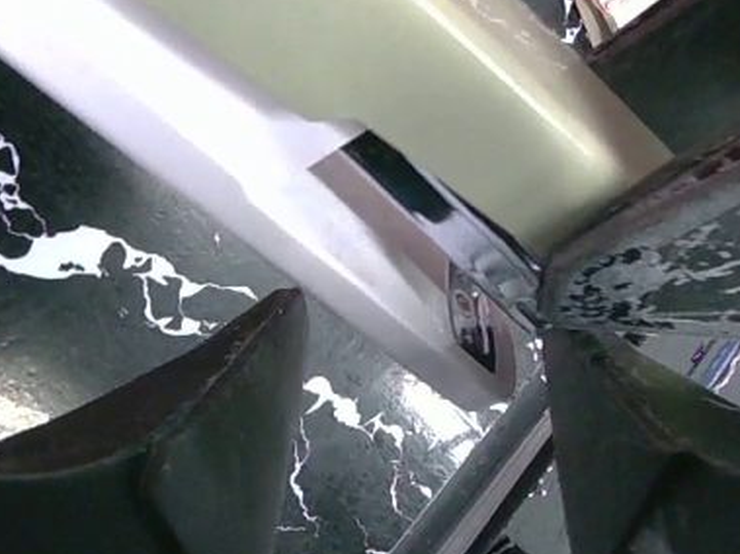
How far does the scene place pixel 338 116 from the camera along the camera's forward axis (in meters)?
0.09

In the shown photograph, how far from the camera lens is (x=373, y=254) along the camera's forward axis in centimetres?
10.8

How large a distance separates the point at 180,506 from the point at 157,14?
5.3 centimetres

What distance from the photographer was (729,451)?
0.07 metres

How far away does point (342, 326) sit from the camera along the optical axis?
27.6 cm

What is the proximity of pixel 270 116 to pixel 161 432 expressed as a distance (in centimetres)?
3.8

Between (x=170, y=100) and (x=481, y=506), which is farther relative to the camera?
(x=481, y=506)

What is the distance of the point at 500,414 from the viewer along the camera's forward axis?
328 millimetres

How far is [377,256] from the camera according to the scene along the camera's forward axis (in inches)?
4.27

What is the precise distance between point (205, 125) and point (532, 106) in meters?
0.04

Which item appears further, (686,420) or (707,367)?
(707,367)

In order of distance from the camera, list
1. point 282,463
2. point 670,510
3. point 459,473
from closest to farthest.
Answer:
point 670,510
point 282,463
point 459,473

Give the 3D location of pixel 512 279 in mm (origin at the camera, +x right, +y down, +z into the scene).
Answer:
(21, 0, 111)

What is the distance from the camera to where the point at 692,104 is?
0.365 feet

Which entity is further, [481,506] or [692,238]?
[481,506]

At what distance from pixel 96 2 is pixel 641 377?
0.08 m

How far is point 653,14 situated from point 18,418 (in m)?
0.20

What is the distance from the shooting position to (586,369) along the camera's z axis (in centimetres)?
11.2

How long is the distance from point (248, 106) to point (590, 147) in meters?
0.04

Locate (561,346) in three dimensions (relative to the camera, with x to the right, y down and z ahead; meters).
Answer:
(0.034, 0.012, 0.132)

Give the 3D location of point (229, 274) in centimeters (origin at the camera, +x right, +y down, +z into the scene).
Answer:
(-4.5, -0.1, 24.9)

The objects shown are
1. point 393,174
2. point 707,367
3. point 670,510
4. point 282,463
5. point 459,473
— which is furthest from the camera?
point 707,367

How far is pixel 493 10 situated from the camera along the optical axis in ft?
0.27
